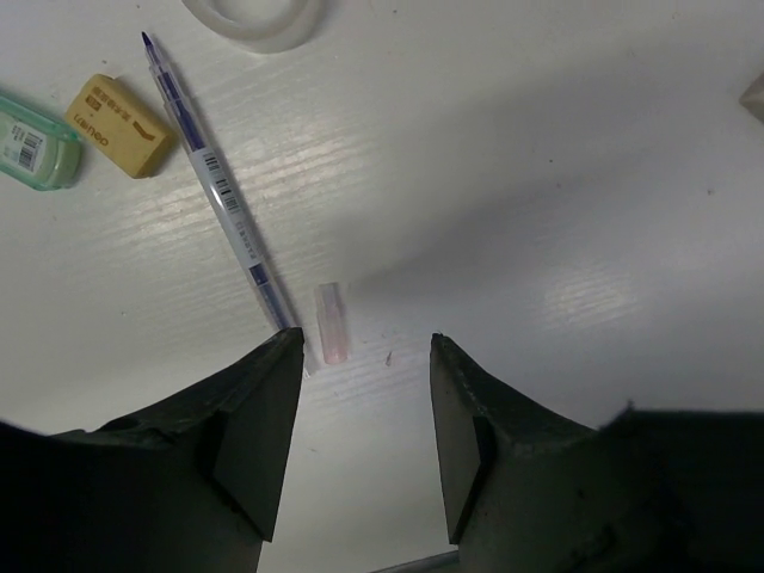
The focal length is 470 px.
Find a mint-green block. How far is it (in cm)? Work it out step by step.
Pixel: (36, 140)
Edges: (17, 179), (46, 117)
Size in pixels = sqrt((46 - 17)^2 + (179 - 117)^2) = 68 px
True size ≈ 2.6 cm
Depth = focal length * true size / size in pixels = 470 * 2.6 / 68 = 18.0 cm
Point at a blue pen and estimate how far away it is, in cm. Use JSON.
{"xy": [215, 178], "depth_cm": 18.4}
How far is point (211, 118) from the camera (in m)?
0.180
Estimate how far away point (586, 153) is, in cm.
18.1
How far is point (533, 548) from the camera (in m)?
0.056
